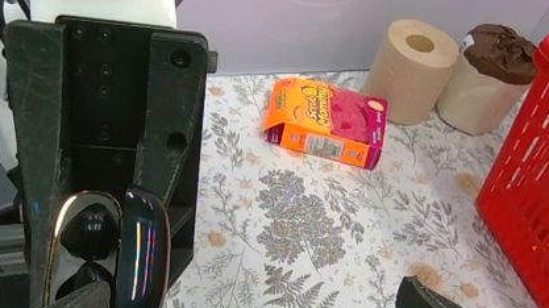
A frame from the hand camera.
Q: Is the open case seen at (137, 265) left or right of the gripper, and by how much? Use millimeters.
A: Left: 36 mm.
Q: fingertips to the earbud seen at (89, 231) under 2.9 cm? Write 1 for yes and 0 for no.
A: 0
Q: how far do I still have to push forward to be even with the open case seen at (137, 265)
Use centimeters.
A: About 1.3 cm.
